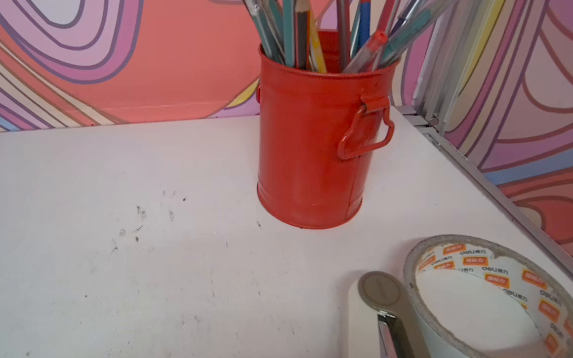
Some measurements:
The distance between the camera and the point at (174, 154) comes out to 33.8 centimeters.
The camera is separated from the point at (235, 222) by 26.6 centimeters.
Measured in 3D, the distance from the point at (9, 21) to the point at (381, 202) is 42.4 centimeters.
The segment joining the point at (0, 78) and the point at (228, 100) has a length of 27.1 centimeters.
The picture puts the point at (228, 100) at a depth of 43.8 centimeters.
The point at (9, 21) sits 33.4 centimeters from the camera.
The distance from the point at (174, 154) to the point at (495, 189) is 35.8 centimeters.
